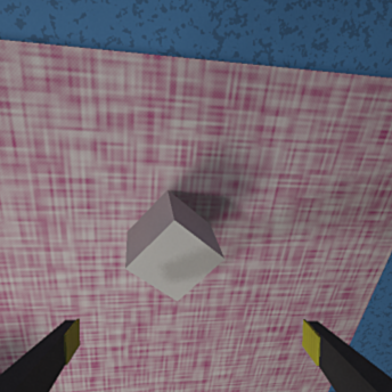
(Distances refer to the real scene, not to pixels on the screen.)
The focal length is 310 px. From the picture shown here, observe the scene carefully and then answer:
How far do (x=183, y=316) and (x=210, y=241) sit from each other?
10.3 centimetres

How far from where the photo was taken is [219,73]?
18.6 centimetres

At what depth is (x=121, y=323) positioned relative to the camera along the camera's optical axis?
0.836 ft

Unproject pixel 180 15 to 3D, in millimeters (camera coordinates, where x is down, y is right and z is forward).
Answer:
(-99, -9, 172)

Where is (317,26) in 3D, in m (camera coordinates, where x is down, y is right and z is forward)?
(-0.099, 0.071, 0.187)

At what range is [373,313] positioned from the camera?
12.08 inches

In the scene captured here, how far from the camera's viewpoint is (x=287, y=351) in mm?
307

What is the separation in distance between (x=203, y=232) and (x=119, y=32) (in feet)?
0.41

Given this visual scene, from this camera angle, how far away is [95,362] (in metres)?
0.27

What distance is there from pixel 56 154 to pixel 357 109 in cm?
19.7

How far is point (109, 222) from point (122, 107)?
3.12 inches

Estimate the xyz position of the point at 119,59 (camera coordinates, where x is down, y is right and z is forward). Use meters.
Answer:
(-0.076, -0.043, 0.174)

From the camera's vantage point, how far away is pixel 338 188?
0.772 ft

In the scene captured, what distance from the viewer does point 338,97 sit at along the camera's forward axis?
20.5cm

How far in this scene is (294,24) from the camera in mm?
184

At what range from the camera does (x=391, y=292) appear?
0.977 ft
